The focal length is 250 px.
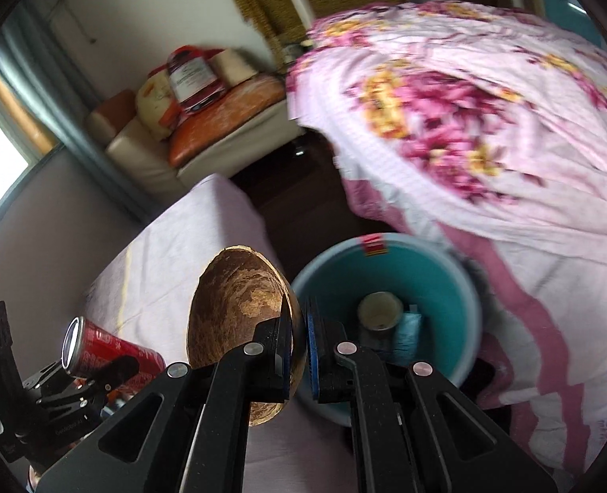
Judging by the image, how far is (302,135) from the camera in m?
1.22

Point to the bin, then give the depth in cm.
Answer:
[430,270], 28.9 cm

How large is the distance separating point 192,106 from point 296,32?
2.662 ft

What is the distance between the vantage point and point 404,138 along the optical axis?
0.895 ft

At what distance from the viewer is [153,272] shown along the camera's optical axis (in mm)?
368

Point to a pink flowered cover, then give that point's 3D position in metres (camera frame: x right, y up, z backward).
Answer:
(461, 116), at (0.173, 0.140, -0.196)

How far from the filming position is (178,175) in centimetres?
101.2

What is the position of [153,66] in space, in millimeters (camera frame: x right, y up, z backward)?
(-979, 1172, -1041)

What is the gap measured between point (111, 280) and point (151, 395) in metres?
0.55

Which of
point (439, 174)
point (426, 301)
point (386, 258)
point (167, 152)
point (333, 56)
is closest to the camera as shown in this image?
point (439, 174)

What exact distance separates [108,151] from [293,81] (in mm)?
864

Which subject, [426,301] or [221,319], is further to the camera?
[426,301]

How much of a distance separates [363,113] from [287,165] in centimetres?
98.0

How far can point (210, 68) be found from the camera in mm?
1020

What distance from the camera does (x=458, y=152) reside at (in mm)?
197

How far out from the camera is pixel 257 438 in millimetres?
171

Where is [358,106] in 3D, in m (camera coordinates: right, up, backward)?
(0.090, 0.225, -0.342)

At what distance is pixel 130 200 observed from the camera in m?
0.95
